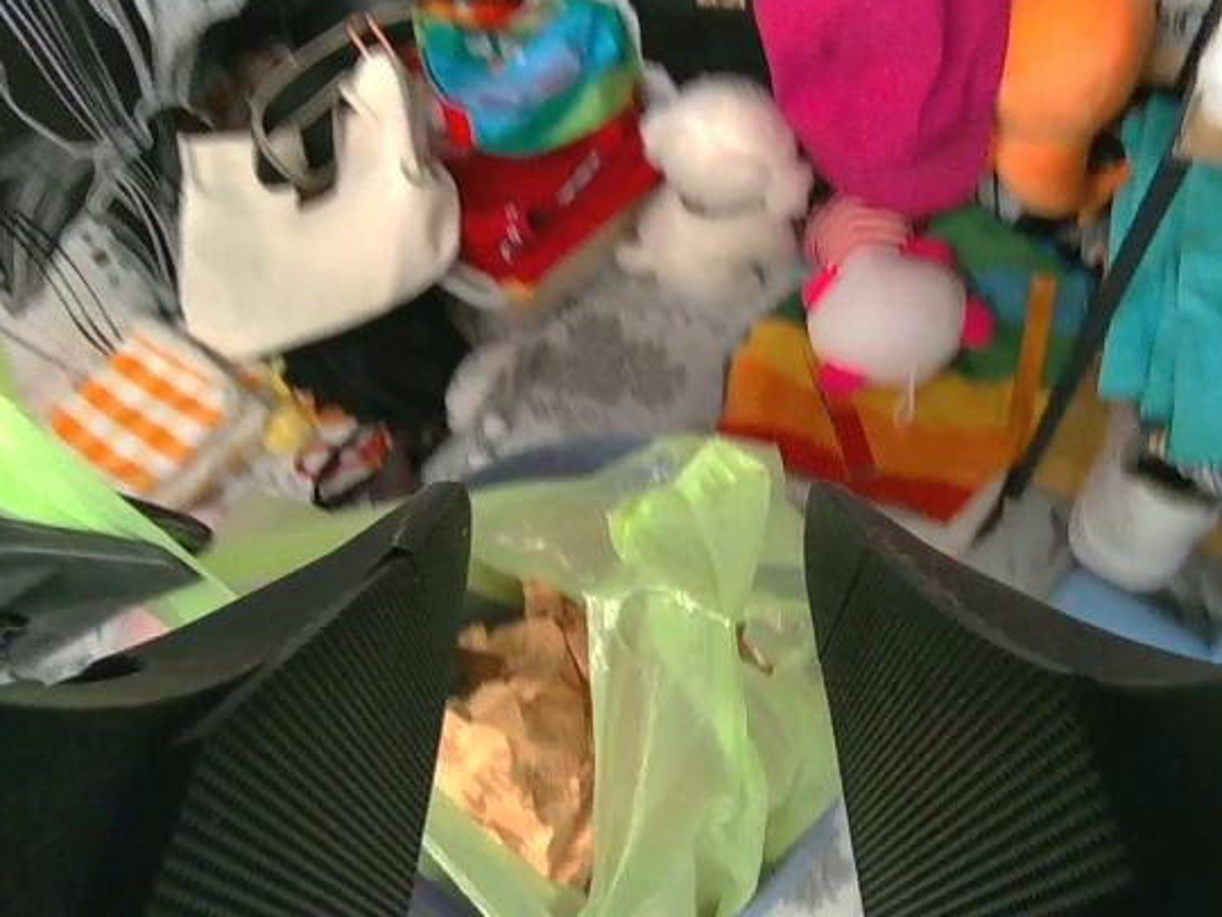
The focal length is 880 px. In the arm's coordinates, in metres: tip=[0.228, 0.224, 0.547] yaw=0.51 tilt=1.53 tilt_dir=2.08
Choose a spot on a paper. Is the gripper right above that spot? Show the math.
Paper: at (508, 736)
Going straight down, the gripper lands at: (683, 641)
Error right in the picture ≈ -0.094 m
Error up in the picture ≈ 0.029 m, after correcting for the viewing angle (in raw pixels, the point is below the landing spot)
Picture right, in the arm's axes = (cos(yaw), sin(yaw)) = (cos(0.51), sin(0.51)) = (0.873, 0.488)
Picture up, in the arm's axes = (-sin(yaw), cos(yaw)) = (-0.488, 0.873)
Move = error right × picture right + error up × picture up = -0.094 × (0.873, 0.488) + 0.029 × (-0.488, 0.873) = (-0.096, -0.021) m
New position = tip + move = (0.228, 0.224) + (-0.096, -0.021) = (0.132, 0.203) m
Length of the move = √((-0.096)² + (-0.021)²) = 0.098 m
Lined up (within 0.02 m)? 0.098 ≥ 0.02, so no
